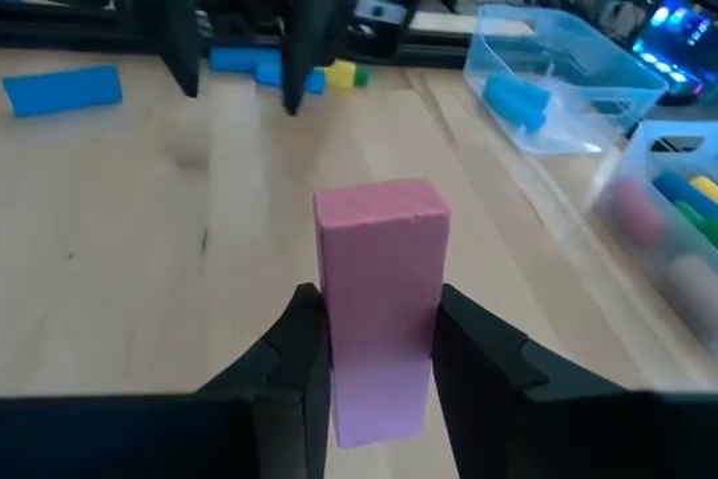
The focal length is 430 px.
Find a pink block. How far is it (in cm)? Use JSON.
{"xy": [383, 220], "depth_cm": 7.8}
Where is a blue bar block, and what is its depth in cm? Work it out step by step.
Location: (56, 92)
Opposite edges: (60, 72), (65, 109)
Size in the image = sqrt((65 - 60)^2 + (109 - 72)^2) = 37 px
True size ≈ 3.2 cm
Distance = focal length * true size / size in the image = 430 * 3.2 / 37 = 37.2 cm
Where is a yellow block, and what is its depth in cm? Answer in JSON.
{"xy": [712, 190], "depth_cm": 39.3}
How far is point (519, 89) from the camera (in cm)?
46.5
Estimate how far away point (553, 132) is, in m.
0.447
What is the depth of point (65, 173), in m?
0.343
